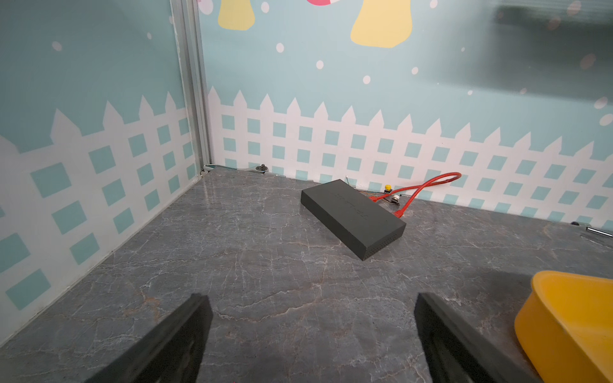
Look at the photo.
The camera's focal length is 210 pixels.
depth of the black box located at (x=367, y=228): 32.4 cm
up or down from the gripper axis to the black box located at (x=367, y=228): down
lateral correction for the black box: right
